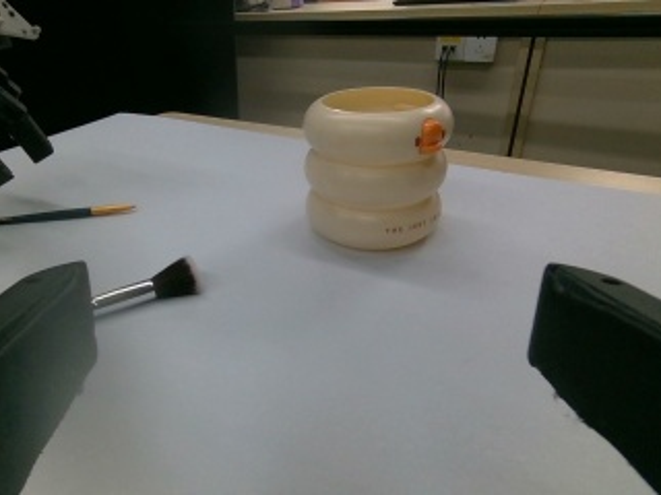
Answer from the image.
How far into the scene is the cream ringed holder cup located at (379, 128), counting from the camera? 27.8 cm
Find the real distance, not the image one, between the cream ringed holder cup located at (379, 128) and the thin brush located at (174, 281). 16.2 cm
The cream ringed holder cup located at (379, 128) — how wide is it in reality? 9.7 cm
